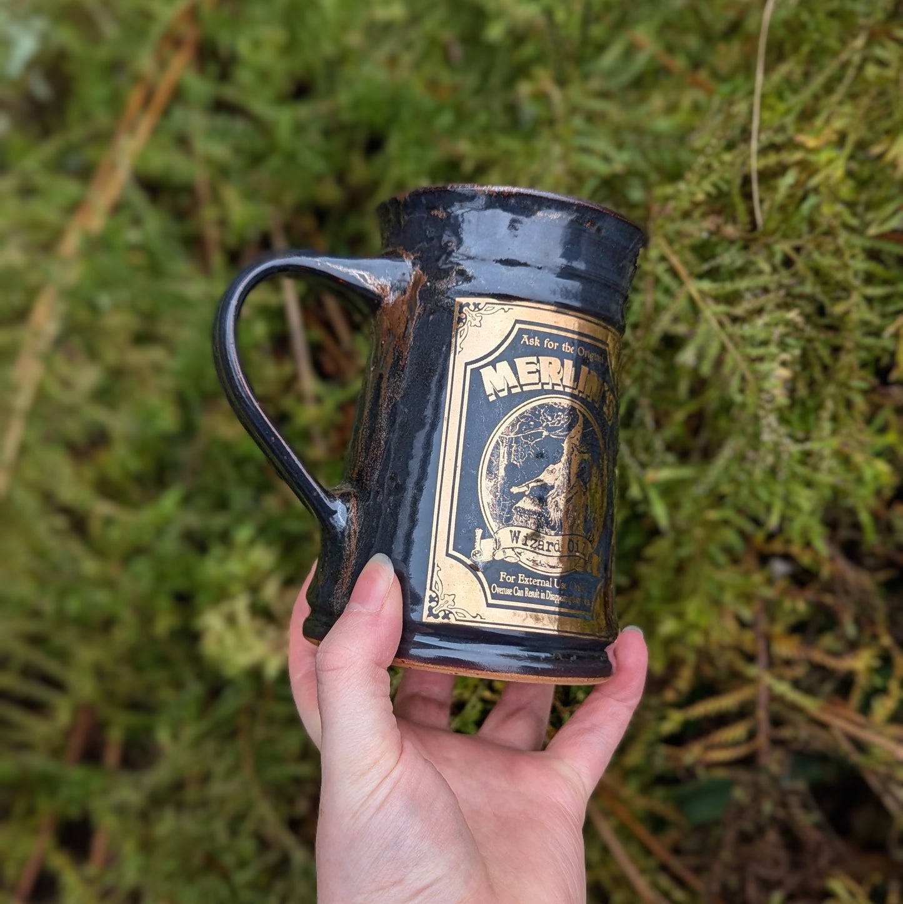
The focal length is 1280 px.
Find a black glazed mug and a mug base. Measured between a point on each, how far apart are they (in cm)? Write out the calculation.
Black glazed mug: at (473, 427), depth ≈ 36.7 cm
Mug base: at (502, 656), depth ≈ 36.2 cm
Gap across the image ≈ 6.5 cm
Depth gap = 36.7 - 36.2 = 0.5 cm
Distance = √(gap across the image² + depth gap²) = √(6.5² + 0.5²) = 6.5 cm
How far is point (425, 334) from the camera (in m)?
0.376
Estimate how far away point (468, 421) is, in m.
0.368
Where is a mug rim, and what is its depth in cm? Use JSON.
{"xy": [518, 192], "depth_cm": 36.8}
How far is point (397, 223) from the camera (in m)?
0.388
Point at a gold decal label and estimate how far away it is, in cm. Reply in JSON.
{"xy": [526, 472], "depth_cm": 36.9}
